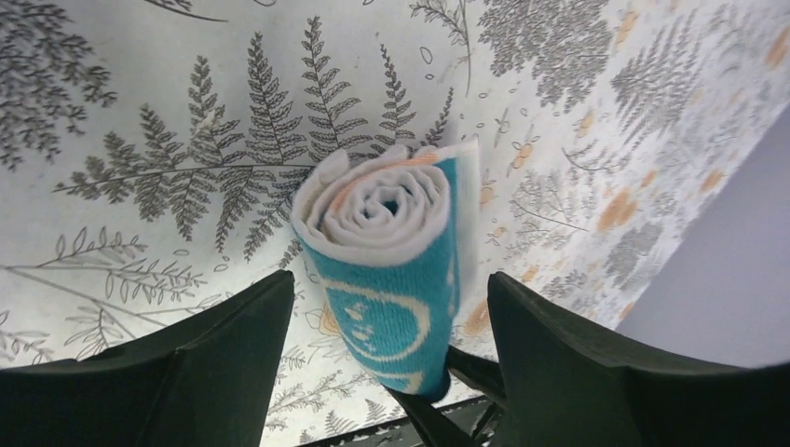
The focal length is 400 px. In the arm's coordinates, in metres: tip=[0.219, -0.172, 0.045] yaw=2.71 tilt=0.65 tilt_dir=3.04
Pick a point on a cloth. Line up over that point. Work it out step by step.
Cloth: at (385, 213)
Going straight down, the gripper lands at: (389, 279)
Gap right in the picture: about 0.003 m
Gap up in the picture: about 0.024 m
Picture right, in the arm's axes = (cos(yaw), sin(yaw)) = (cos(2.71), sin(2.71)) = (-0.908, 0.418)
Picture up, in the arm's axes = (-sin(yaw), cos(yaw)) = (-0.418, -0.908)
Move = gap right * picture right + gap up * picture up = 0.003 * (-0.908, 0.418) + 0.024 * (-0.418, -0.908) = (-0.013, -0.021) m
Target = tip + move = (0.219, -0.172) + (-0.013, -0.021) = (0.206, -0.193) m
Length of the move = sqrt((-0.013)^2 + (-0.021)^2) = 0.025 m
Already lined up (within 0.02 m)? 0.025 >= 0.02, so no
